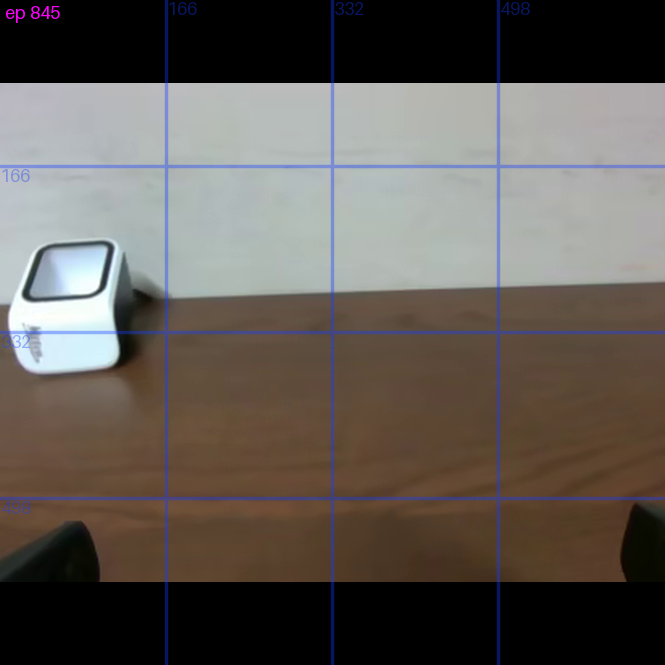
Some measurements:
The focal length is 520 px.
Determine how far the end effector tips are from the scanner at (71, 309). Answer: ~0.432 m
